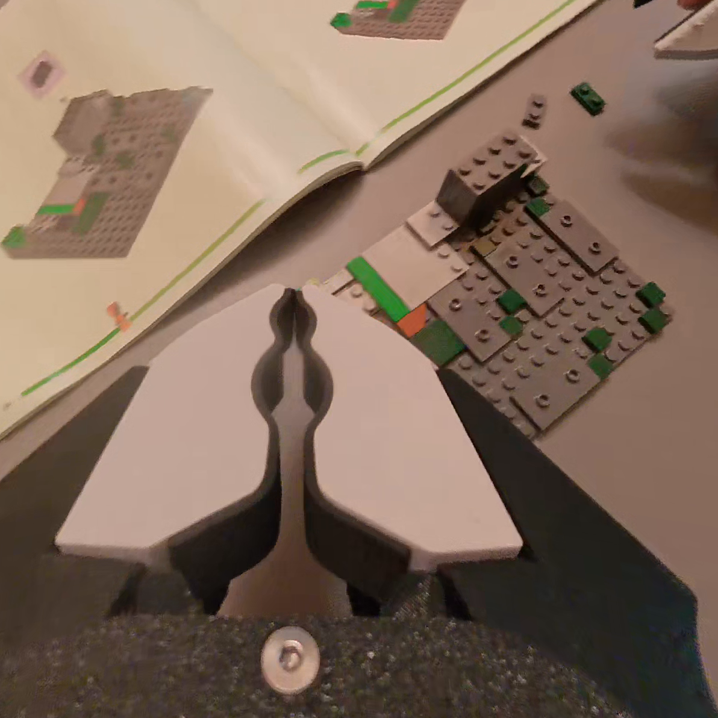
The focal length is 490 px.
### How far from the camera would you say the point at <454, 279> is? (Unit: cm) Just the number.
20.4

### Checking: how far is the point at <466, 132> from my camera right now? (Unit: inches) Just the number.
9.2

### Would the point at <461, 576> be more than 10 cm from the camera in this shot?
No.

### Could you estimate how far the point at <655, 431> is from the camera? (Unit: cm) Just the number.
20.5

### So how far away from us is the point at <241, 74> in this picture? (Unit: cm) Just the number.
20.2

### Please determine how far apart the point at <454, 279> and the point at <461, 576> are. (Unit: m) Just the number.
0.153

